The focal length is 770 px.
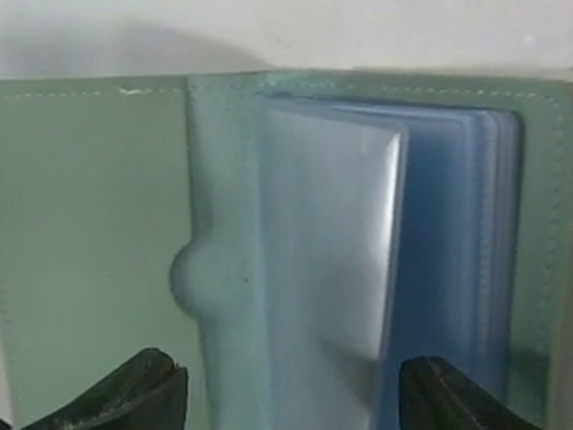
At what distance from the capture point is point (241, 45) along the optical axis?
0.192 meters

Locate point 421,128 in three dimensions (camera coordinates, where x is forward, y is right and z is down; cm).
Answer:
(15.0, 2.7, -1.7)

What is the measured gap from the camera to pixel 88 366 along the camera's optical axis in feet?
0.649

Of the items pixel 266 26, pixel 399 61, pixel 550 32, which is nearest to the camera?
pixel 550 32

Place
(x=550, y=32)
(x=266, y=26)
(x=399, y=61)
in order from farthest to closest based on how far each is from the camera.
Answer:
1. (x=266, y=26)
2. (x=399, y=61)
3. (x=550, y=32)

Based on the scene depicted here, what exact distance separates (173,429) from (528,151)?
84 millimetres

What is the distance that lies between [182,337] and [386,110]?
81mm

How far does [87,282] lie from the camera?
0.192 m

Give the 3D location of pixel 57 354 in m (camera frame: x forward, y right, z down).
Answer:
(0.196, -0.059, 0.036)

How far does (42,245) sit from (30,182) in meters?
0.016

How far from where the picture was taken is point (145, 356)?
0.132 metres

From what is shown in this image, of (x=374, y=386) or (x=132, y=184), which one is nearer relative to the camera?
(x=374, y=386)

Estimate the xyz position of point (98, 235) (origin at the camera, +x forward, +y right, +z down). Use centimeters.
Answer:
(18.9, -4.6, 0.5)

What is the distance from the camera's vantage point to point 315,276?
0.168 meters

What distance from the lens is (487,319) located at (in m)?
0.150

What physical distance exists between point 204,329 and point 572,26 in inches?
4.42

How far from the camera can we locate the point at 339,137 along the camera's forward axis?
0.518 ft

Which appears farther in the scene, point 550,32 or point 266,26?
point 266,26

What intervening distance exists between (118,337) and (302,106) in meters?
0.076

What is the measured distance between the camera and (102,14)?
224 millimetres

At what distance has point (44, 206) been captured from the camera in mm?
189

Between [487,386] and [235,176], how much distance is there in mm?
78

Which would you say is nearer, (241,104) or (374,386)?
(374,386)
